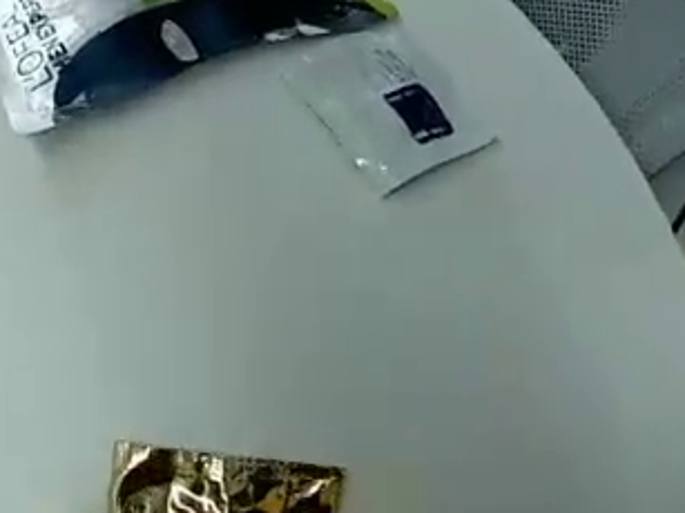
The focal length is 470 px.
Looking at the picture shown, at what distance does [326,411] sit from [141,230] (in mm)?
76

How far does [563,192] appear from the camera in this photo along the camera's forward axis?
18.2 centimetres

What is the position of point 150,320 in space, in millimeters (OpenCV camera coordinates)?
(-53, 17, 123)

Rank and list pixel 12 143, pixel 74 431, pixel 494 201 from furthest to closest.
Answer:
1. pixel 494 201
2. pixel 12 143
3. pixel 74 431

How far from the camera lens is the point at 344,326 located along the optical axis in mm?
137

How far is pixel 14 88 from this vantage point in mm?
136

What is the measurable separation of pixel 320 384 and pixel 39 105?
13.2 cm

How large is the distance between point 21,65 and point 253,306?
129mm

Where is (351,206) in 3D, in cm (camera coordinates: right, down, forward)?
(0.3, -1.6, 15.1)

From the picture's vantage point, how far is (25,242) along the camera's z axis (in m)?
0.121

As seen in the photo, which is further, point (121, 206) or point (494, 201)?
point (494, 201)

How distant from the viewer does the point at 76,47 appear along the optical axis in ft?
0.477

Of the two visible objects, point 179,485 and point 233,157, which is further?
point 233,157

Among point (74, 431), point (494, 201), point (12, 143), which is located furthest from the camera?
point (494, 201)

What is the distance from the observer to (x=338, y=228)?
0.483ft

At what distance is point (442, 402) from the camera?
5.42 inches

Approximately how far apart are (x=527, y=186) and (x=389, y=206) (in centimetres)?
6.4

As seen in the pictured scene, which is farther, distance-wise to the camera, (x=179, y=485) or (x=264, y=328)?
(x=264, y=328)

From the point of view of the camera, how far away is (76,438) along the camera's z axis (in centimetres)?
10.6

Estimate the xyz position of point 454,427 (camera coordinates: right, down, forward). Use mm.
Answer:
(36, 50, 136)

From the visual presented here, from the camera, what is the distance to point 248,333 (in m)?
0.129

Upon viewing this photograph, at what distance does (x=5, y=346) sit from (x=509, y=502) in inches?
6.52

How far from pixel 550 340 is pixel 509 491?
0.175 feet
